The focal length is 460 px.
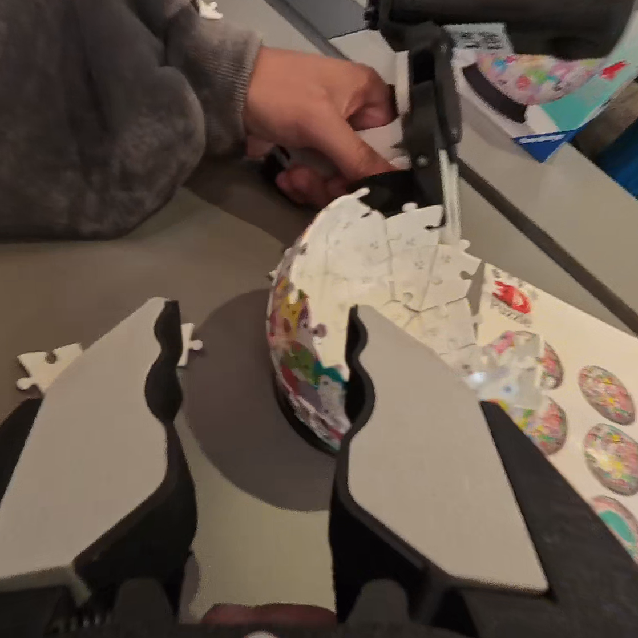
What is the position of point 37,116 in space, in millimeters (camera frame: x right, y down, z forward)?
(-147, -104, 227)

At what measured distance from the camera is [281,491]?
224mm

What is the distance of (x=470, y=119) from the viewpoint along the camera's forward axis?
1.596 feet

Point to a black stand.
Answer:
(302, 425)

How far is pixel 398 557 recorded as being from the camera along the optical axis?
0.065 meters

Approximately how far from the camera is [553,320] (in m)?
0.372

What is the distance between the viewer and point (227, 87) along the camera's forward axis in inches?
10.26

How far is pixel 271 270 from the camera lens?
29.5 centimetres

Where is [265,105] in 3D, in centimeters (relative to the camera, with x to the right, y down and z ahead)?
(-3.4, -12.0, 26.7)

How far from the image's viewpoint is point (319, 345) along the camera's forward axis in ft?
0.584

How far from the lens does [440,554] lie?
65 millimetres
